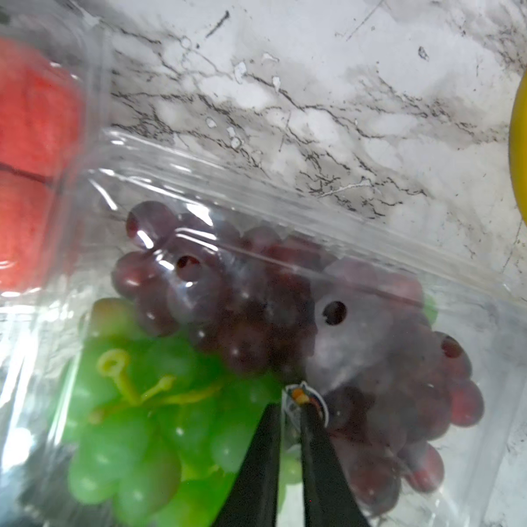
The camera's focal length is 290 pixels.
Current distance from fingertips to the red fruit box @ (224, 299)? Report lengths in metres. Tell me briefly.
0.044 m away.
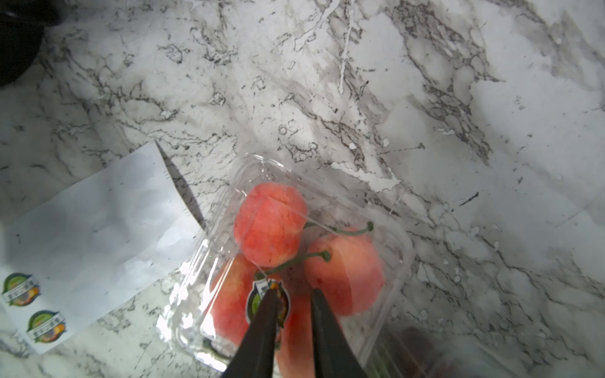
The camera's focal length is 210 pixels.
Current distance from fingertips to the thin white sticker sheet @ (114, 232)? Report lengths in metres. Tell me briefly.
0.124 m away.
